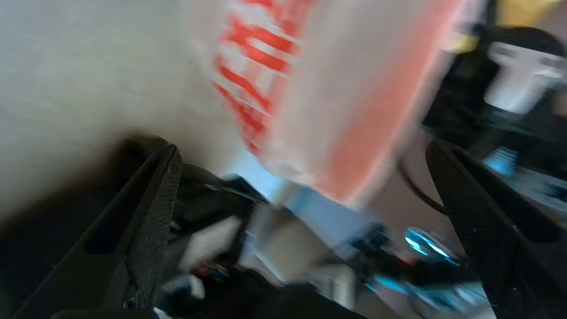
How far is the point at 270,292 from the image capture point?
0.50 metres

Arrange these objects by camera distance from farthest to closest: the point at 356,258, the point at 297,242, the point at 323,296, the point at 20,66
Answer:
the point at 297,242, the point at 356,258, the point at 323,296, the point at 20,66

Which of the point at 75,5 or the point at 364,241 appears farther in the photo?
the point at 364,241

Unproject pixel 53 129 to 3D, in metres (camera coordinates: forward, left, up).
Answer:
(0.446, 0.327, 0.042)

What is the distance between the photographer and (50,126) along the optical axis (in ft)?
1.45

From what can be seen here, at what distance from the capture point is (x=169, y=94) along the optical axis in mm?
559

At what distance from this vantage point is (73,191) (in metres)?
0.54

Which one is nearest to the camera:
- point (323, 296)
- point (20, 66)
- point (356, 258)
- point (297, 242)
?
point (20, 66)

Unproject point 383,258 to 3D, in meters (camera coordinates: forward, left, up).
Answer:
(0.658, -0.204, -0.203)

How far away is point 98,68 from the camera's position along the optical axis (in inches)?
17.22

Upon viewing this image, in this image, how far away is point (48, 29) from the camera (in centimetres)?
36.7

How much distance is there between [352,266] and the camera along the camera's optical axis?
607mm

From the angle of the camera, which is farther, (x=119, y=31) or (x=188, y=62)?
(x=188, y=62)

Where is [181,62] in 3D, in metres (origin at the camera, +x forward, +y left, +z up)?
(0.533, 0.172, 0.162)

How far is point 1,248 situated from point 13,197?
0.242ft

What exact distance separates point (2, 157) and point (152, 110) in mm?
216

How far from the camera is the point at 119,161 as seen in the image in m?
0.53

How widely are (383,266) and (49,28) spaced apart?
66.5 centimetres

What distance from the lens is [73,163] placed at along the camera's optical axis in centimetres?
50.6

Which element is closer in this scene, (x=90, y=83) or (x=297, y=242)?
(x=90, y=83)

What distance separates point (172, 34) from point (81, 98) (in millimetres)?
162

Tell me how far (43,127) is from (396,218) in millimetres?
1150

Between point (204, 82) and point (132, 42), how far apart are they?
16.7 cm
